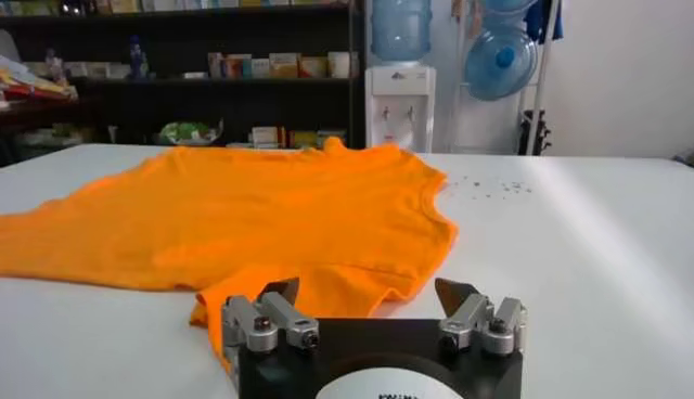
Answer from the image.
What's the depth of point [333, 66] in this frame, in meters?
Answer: approx. 1.67 m
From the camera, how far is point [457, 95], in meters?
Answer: approx. 1.54 m
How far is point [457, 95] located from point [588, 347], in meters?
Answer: approx. 1.44 m
